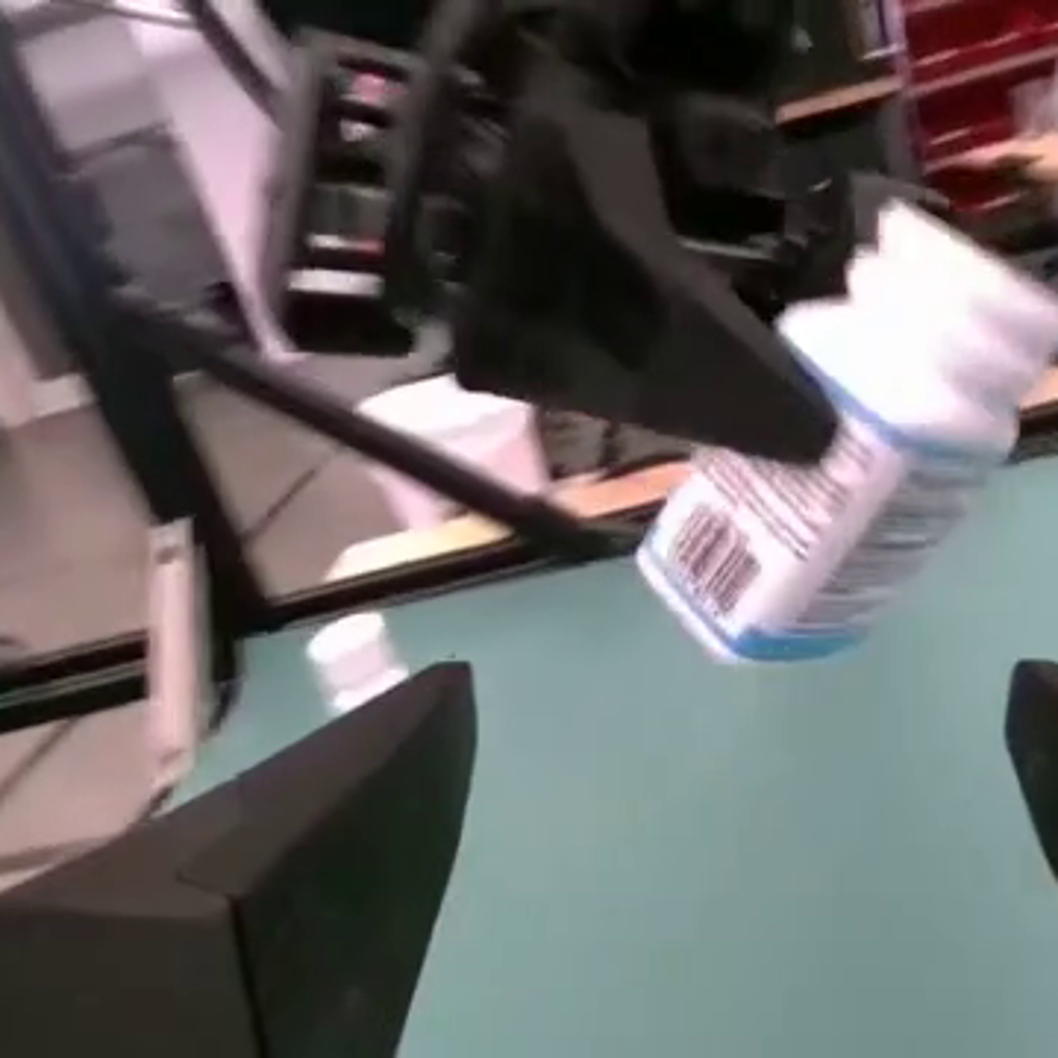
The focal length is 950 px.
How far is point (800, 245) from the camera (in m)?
0.23
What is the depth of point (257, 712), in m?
0.53
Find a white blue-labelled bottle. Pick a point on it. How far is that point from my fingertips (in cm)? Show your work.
Where the fingertips would meet: at (740, 695), depth ~ 10.9 cm
White blue-labelled bottle: at (783, 548), depth ~ 17.3 cm
Ahead = object depth - fingertip depth = 17.3 - 10.9 = 6.4 cm
Right of the fingertips ~ 1.4 cm
Down from the fingertips ~ -1.6 cm
Distance = sqrt(ahead**2 + right**2 + down**2) = sqrt(6.4**2 + 1.4**2 + (-1.6)**2) = 6.7 cm
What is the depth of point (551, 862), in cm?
35.8
